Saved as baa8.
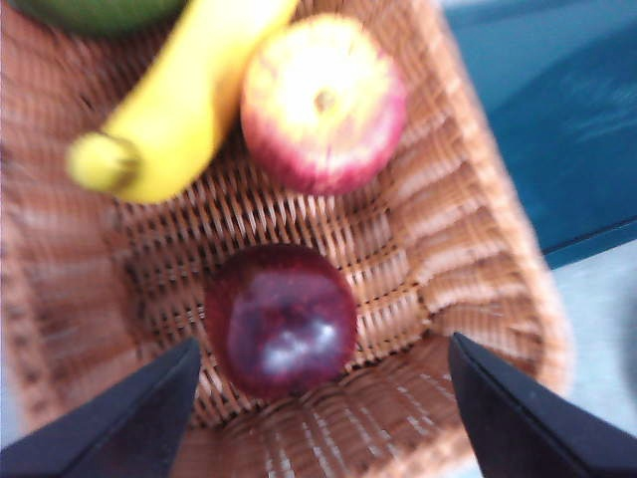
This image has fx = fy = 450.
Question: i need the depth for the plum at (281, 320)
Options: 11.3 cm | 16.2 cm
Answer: 16.2 cm

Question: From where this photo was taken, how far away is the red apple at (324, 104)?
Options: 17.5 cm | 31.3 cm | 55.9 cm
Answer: 17.5 cm

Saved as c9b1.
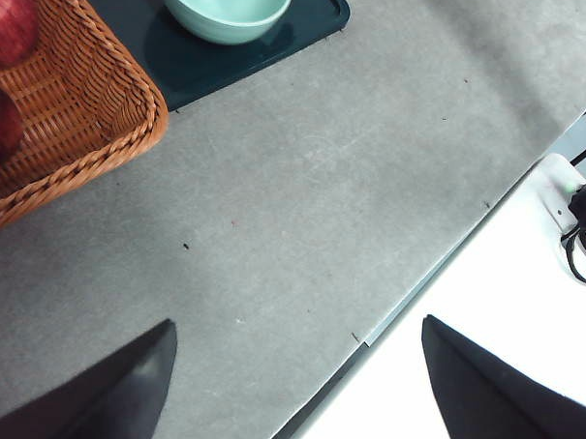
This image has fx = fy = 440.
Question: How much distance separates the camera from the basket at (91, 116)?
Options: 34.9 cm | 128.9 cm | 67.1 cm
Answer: 34.9 cm

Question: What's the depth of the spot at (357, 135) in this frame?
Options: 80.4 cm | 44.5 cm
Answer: 44.5 cm

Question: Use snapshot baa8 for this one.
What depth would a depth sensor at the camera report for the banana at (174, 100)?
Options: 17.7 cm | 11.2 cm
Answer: 17.7 cm

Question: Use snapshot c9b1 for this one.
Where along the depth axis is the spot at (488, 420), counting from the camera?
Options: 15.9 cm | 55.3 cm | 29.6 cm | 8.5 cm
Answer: 8.5 cm

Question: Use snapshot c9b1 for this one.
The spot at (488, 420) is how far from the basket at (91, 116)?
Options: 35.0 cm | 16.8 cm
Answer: 35.0 cm

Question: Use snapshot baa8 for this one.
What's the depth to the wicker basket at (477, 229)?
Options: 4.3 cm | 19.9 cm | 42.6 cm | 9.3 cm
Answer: 19.9 cm

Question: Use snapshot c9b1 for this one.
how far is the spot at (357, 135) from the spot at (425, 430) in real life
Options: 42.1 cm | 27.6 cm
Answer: 27.6 cm

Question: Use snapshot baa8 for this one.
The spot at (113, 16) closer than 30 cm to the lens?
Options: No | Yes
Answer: Yes

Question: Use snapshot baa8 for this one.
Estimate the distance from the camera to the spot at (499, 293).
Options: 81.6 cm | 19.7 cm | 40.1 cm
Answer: 19.7 cm

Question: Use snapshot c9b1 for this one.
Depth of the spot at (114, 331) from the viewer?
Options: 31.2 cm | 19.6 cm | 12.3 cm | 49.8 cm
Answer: 31.2 cm

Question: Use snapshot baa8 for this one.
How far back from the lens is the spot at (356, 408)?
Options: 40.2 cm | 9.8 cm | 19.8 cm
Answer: 19.8 cm

